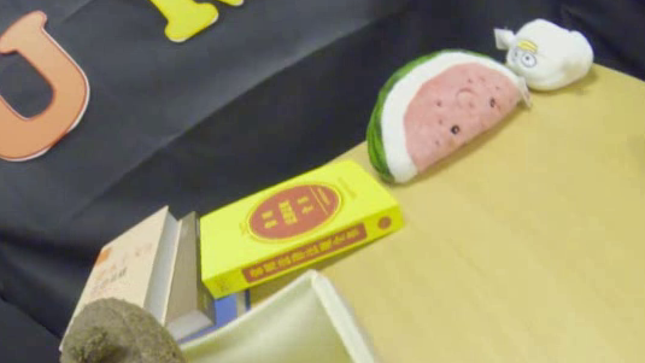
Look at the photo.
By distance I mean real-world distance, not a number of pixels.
Q1. How much distance lies between the spot at pixel 370,9 and the spot at pixel 486,333, point to point? Round it.
A1. 75 centimeters

Q2. How much distance lies between the spot at pixel 504,326 and the spot at pixel 473,39, point to point? Round it.
A2. 84 centimeters

Q3. How much distance lies between the spot at pixel 35,335 and the spot at pixel 363,60, point to point? Round it.
A3. 110 centimeters

